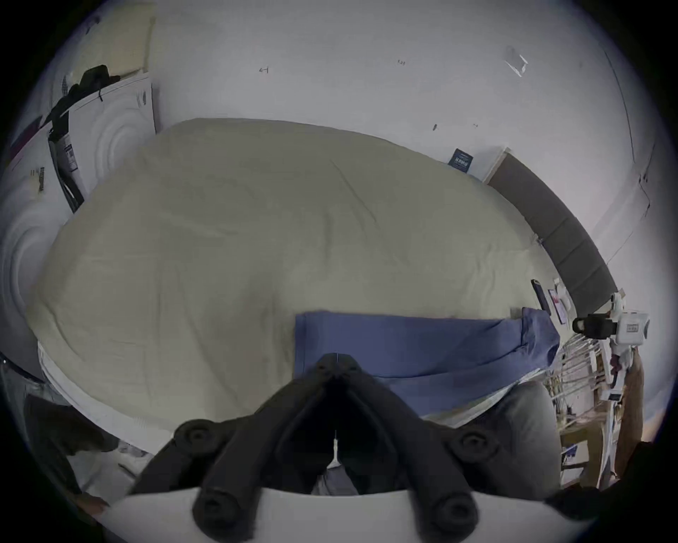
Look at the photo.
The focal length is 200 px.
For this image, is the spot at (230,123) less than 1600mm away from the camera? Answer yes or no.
yes

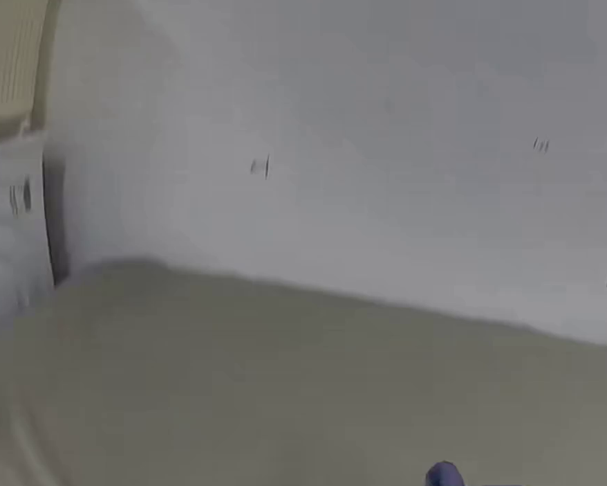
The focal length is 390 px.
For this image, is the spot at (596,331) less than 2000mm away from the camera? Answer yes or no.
yes

